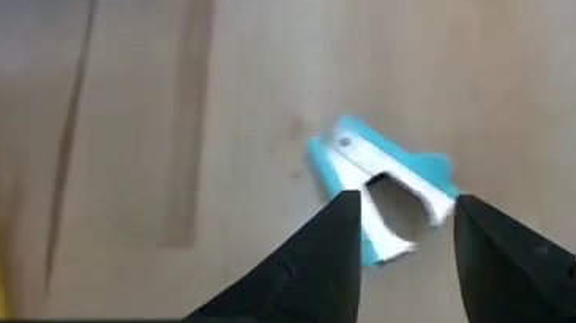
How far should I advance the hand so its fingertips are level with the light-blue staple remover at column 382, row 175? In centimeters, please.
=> That'd be 7.3 cm.
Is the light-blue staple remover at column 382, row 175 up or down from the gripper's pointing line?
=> Go down.
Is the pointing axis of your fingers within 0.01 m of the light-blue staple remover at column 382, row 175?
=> No.
